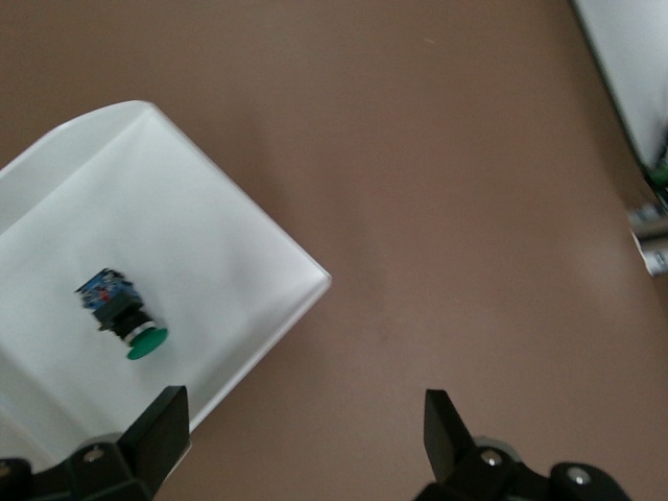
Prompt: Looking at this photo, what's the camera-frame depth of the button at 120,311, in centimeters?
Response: Roughly 34.9 centimeters from the viewpoint.

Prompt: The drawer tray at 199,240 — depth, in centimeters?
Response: Looks like 39.4 centimeters.

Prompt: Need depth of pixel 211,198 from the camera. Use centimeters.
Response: About 40.0 centimeters.

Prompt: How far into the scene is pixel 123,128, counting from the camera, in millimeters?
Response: 398 millimeters.

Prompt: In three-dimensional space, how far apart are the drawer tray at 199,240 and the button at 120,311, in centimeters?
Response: Roughly 9.5 centimeters in a straight line.

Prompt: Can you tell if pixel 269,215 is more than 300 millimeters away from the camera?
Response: yes

